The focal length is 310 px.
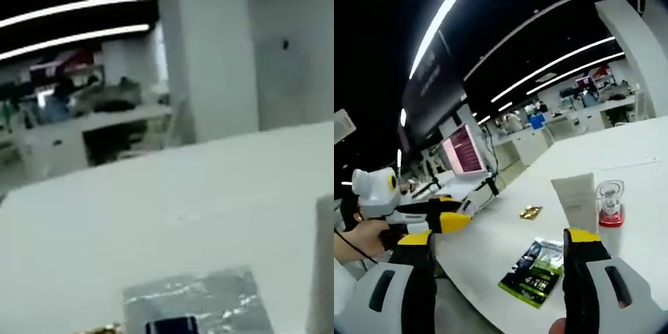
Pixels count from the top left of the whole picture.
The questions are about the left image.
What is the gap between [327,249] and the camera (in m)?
0.227

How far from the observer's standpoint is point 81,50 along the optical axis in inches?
211.48

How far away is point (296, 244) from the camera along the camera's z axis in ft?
1.581

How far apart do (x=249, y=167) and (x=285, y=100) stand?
118.12 inches

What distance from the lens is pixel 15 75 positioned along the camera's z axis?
5.039 metres

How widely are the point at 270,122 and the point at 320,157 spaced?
10.476 feet

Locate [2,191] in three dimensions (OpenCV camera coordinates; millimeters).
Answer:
(-1108, 134, 1877)

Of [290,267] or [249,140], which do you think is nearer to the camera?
[290,267]

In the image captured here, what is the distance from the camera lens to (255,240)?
0.515 meters

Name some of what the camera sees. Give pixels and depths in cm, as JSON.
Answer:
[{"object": "dark blue label", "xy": [189, 328], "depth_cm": 11.6}, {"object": "white table", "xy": [158, 204], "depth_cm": 74.2}]

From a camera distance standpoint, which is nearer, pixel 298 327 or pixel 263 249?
pixel 298 327

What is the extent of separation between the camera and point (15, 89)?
4962mm

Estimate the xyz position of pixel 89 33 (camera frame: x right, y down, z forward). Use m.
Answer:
(-1.454, -2.509, 5.310)

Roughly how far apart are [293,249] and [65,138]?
215.1cm

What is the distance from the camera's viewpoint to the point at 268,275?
418mm

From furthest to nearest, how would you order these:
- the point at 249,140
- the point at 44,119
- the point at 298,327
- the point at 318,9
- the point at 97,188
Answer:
1. the point at 44,119
2. the point at 318,9
3. the point at 249,140
4. the point at 97,188
5. the point at 298,327

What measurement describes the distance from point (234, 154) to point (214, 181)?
0.260 meters

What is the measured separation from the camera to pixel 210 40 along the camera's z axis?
285.8 centimetres
